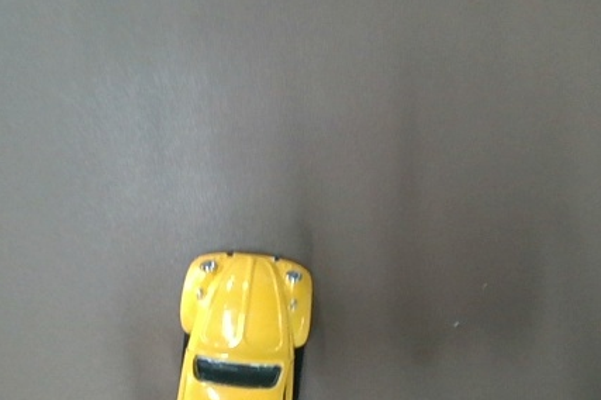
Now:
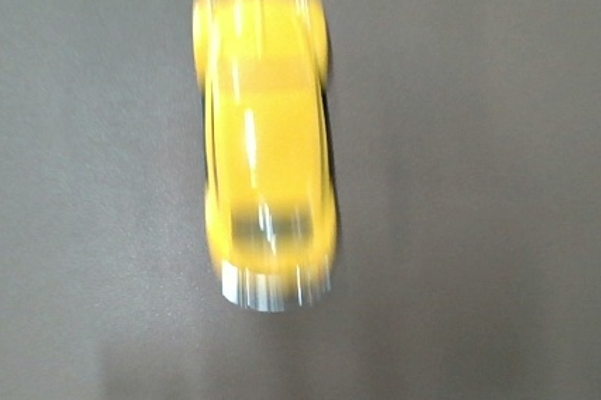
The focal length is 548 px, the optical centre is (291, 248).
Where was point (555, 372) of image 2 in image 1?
out of view
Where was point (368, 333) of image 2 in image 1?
out of view
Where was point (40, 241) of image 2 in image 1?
out of view
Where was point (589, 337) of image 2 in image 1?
out of view
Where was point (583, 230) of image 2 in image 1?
out of view
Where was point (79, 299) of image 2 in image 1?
out of view
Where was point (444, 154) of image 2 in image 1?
out of view
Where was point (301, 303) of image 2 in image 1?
out of view
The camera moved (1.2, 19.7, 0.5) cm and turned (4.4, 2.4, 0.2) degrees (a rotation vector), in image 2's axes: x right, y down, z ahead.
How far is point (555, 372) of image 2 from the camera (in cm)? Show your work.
Same point in image 1: out of view, so can't triangulate
Depth ≈ 21.2 cm
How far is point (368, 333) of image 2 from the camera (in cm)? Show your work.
Same point in image 1: out of view, so can't triangulate
Depth ≈ 20.9 cm
